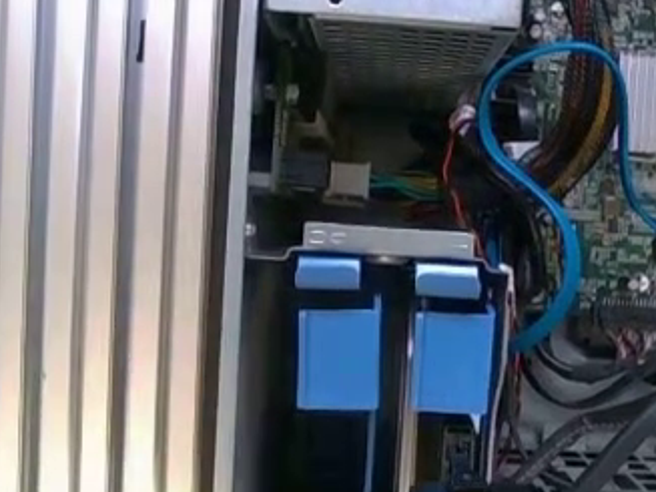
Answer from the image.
Estimate the distance that separates the surface at (x=432, y=264) and the surface at (x=480, y=13).
1: 0.063 m
2: 0.101 m
1: 0.063 m
Depth of the surface at (x=480, y=13) from the viewer?
1: 0.193 m
2: 0.275 m
1: 0.193 m
Which is closer to the camera if you compare the surface at (x=149, y=231) and the surface at (x=346, y=248)?
1: the surface at (x=149, y=231)
2: the surface at (x=346, y=248)
2: the surface at (x=346, y=248)
Estimate the camera's range to the surface at (x=432, y=264).
1: 0.057 m
2: 0.030 m
3: 0.108 m
4: 0.204 m
4: 0.204 m
whats closer to the camera the surface at (x=434, y=458) or the surface at (x=95, y=266)
1: the surface at (x=434, y=458)
2: the surface at (x=95, y=266)
1: the surface at (x=434, y=458)
Quick one: depth of the surface at (x=606, y=376)?
1: 0.326 m
2: 0.583 m
3: 1.042 m
4: 1.861 m
1: 0.326 m
